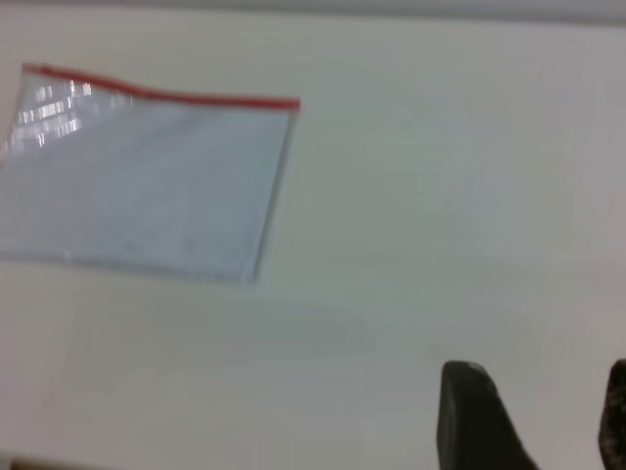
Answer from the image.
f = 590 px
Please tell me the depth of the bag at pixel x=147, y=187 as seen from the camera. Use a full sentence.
Measured from the camera, the bag at pixel x=147, y=187 is 0.589 metres away.
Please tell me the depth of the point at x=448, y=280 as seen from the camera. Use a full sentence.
Measured from the camera, the point at x=448, y=280 is 0.507 metres away.
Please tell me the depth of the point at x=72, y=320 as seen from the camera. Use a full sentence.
Measured from the camera, the point at x=72, y=320 is 0.516 metres away.
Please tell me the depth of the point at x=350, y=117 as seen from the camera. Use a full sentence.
Measured from the camera, the point at x=350, y=117 is 0.616 metres away.
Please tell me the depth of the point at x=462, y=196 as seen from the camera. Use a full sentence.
Measured from the camera, the point at x=462, y=196 is 0.550 metres away.
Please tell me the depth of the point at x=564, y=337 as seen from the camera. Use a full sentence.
Measured from the camera, the point at x=564, y=337 is 0.472 metres away.
